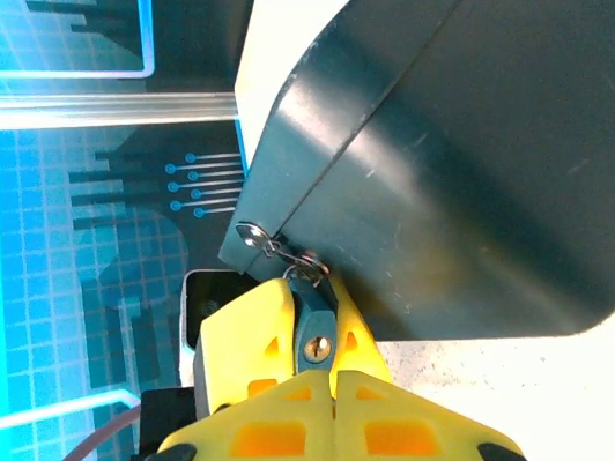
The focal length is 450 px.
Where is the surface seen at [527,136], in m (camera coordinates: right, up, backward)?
(0.045, 0.019, -0.090)

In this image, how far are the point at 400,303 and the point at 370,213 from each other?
3.6cm

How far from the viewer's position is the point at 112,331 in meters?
0.76

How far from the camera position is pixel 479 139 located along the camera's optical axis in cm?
8.9

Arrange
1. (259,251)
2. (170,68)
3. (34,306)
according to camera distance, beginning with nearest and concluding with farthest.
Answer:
(259,251)
(34,306)
(170,68)

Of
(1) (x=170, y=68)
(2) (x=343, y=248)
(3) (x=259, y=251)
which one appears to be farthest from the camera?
(1) (x=170, y=68)

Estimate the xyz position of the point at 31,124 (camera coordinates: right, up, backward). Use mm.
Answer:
(-479, 185, -802)

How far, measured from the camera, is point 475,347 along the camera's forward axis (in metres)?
0.27

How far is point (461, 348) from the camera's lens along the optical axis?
0.28 meters

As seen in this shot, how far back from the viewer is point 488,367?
0.845ft

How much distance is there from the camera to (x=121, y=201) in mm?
817

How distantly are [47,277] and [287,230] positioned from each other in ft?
2.45

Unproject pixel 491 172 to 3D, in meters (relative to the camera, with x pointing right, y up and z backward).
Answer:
(0.037, 0.011, -0.088)

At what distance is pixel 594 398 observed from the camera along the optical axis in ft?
0.63

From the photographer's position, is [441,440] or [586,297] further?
[586,297]

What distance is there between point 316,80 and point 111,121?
85.1 centimetres

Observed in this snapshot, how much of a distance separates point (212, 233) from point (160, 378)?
10.33 inches

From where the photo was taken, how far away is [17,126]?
0.80 meters

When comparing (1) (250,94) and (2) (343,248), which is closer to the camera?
(2) (343,248)

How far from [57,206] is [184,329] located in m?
0.68

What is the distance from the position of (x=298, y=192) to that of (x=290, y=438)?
60 millimetres

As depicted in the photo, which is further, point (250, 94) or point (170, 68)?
point (170, 68)

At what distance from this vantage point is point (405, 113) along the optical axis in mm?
87
